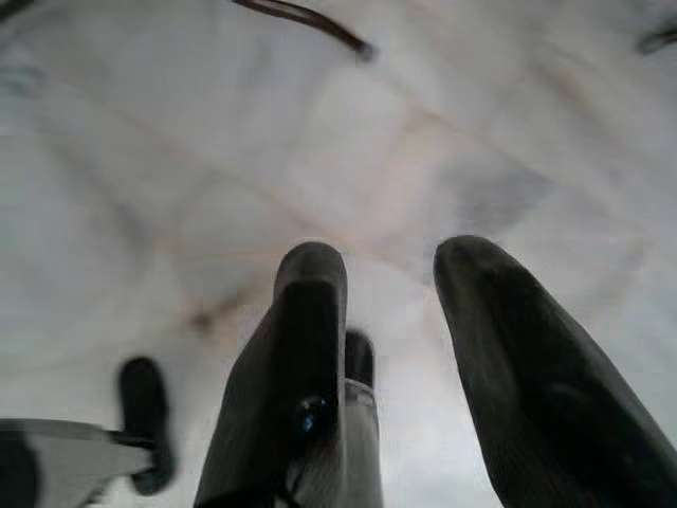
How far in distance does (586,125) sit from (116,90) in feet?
2.741

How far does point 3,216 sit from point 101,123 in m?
0.231

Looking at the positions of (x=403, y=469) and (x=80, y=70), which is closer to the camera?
(x=403, y=469)

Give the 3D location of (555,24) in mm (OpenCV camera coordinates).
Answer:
(394, -405, 764)

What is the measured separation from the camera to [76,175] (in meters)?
0.742

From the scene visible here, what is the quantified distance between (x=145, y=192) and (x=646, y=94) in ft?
2.958

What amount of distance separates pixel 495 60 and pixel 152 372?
30.19 inches

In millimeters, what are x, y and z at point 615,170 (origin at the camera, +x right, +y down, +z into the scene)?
(478, -135, 729)

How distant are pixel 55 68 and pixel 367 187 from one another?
0.608 meters

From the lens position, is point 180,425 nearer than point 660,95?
Yes

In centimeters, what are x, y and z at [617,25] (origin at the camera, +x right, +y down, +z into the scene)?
(50.7, -40.5, 76.9)

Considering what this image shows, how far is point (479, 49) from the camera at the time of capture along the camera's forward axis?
74.9 centimetres

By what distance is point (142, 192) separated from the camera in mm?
730

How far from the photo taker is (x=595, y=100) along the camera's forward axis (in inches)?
29.53

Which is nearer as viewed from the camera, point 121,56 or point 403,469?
point 403,469

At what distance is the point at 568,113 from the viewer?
0.742 meters

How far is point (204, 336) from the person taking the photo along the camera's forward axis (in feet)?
2.124

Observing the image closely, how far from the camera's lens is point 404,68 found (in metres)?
0.728

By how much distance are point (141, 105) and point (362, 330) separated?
0.554 metres

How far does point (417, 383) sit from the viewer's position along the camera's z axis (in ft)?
2.110

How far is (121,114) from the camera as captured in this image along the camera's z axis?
754mm
